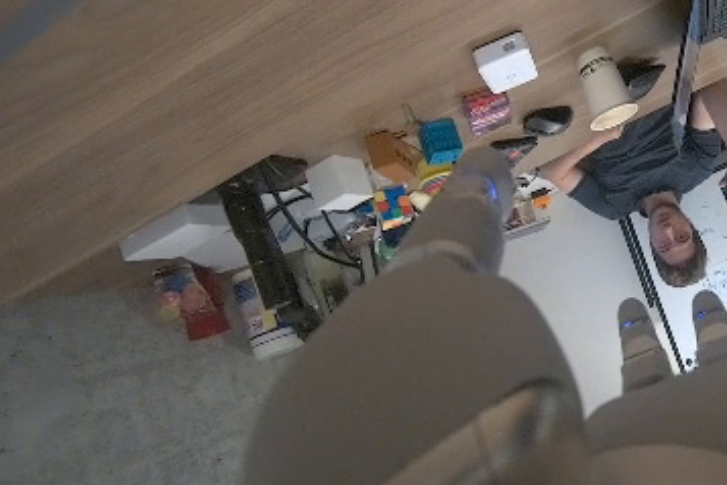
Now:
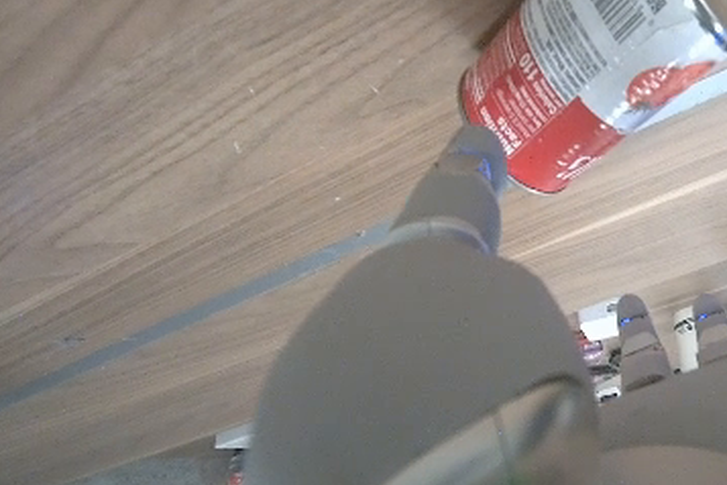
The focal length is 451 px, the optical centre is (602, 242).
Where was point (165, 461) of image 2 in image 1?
[80, 297]
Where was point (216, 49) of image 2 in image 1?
out of view
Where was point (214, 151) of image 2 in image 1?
out of view
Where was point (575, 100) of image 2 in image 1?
out of view
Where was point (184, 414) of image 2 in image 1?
[65, 214]
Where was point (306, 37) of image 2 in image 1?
out of view
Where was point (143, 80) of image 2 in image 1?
out of view
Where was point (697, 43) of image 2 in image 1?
out of view
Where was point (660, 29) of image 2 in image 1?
out of view
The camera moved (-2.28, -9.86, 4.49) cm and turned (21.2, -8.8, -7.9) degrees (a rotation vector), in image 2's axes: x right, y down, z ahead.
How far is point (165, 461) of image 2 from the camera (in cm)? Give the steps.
Match in image 1: (80, 297)
Lens distortion: small, but non-square pixels can throw off triangulation
Estimated depth ~ 91.9 cm
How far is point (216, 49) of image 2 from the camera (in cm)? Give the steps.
Match in image 1: out of view, so can't triangulate
Estimated depth ~ 18.8 cm
